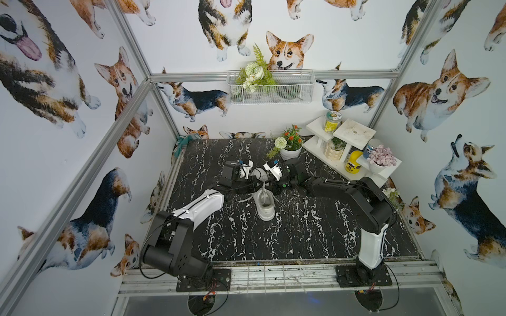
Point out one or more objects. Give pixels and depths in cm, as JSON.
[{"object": "pink flowers white pot", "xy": [380, 158], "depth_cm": 80.3}, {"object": "white green artificial flowers", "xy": [254, 75], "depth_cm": 80.1}, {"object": "white wire basket", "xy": [291, 86], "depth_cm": 85.7}, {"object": "blue white can", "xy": [372, 144], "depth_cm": 87.2}, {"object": "cream bumpy pot plant", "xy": [333, 151], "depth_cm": 106.4}, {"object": "yellow round container", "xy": [353, 167], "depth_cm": 100.5}]
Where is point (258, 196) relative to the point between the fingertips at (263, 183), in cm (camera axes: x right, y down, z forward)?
-2.5, 6.1, 1.1
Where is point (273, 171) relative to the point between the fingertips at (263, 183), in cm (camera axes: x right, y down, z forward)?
4.3, -5.6, -4.0
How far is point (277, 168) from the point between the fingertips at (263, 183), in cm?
9.6
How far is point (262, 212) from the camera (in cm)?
84.6
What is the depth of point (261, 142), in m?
1.22
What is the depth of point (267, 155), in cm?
103.6
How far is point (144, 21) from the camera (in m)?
0.78
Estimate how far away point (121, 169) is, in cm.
75.3
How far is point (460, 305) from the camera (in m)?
0.69
